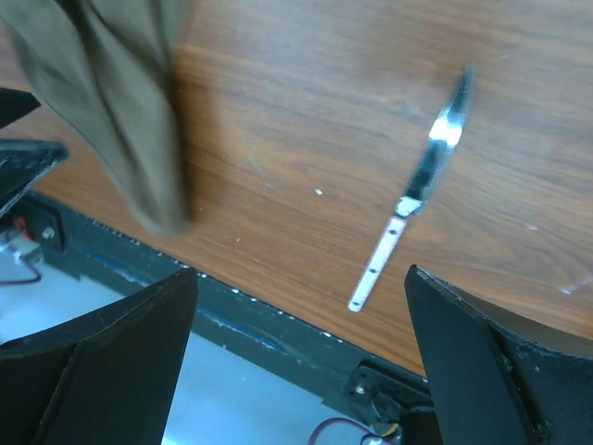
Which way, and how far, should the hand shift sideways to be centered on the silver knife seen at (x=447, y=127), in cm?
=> Right 10.0 centimetres
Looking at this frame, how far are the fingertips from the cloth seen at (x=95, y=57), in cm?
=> 28.1 centimetres
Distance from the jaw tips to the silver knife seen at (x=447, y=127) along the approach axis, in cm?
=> 13.1 centimetres
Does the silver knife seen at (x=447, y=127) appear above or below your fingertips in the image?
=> Above
